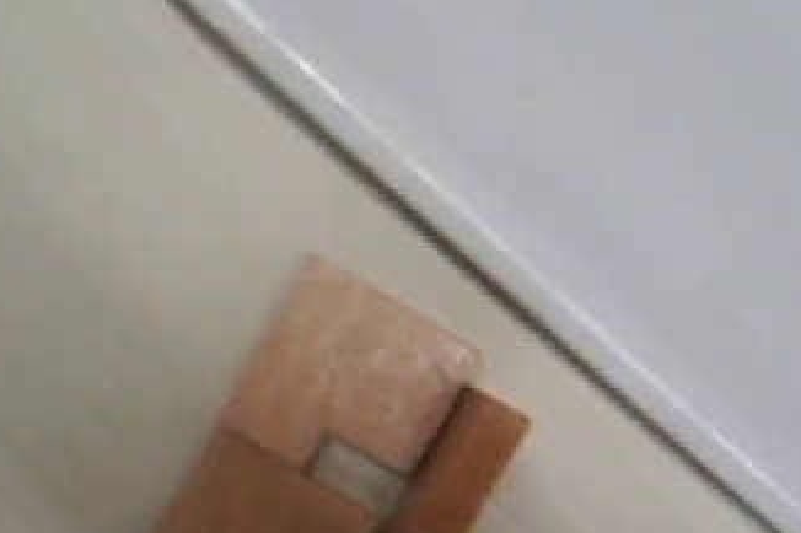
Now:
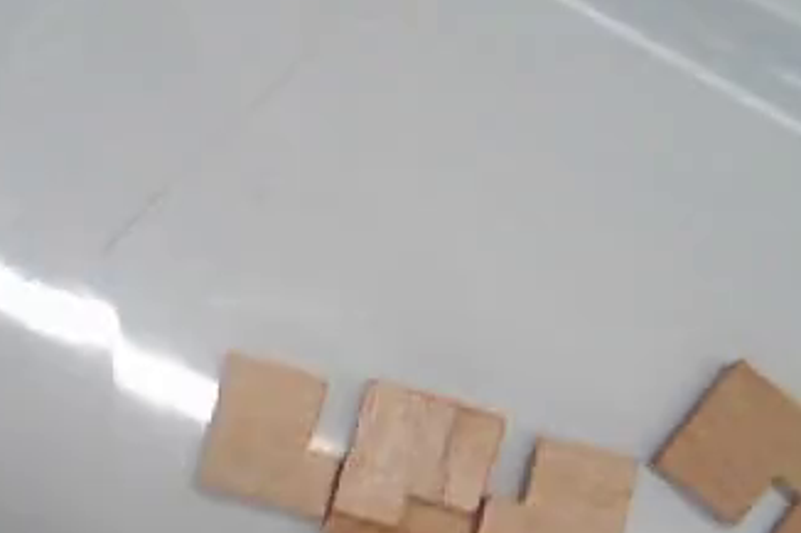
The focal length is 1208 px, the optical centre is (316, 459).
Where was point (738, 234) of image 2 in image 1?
out of view
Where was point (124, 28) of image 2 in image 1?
out of view
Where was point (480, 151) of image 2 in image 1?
out of view
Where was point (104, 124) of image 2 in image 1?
out of view
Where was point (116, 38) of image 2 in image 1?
out of view
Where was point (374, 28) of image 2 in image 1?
out of view
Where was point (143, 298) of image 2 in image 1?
out of view
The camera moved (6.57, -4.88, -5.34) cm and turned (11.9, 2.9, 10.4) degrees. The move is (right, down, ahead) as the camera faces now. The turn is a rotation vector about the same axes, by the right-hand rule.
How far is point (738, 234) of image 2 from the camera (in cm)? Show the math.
In image 1: out of view, so can't triangulate
Depth by eye ≈ 22.7 cm
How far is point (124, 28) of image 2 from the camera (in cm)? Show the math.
In image 1: out of view, so can't triangulate
Depth by eye ≈ 22.4 cm
